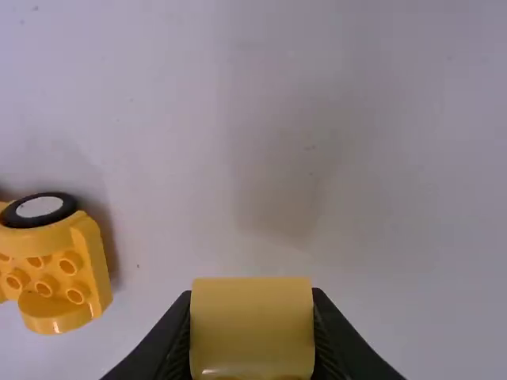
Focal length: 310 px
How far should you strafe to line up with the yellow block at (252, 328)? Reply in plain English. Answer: 1 mm left, roughly.
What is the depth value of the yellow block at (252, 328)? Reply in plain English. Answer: Roughly 76 mm.
